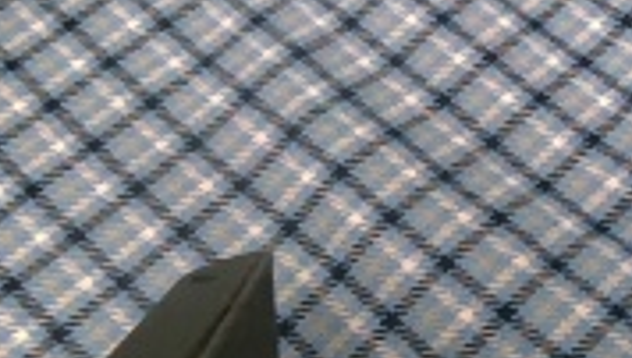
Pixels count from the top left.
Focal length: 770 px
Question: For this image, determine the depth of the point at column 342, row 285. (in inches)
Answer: 4.5 in

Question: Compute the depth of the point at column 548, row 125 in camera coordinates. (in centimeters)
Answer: 12.1 cm

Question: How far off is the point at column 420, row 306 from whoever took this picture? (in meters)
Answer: 0.110 m

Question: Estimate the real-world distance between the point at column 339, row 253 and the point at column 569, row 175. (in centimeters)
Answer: 3.8 cm

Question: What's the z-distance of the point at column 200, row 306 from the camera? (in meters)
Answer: 0.080 m

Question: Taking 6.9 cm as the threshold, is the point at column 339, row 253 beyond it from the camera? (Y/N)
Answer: Y

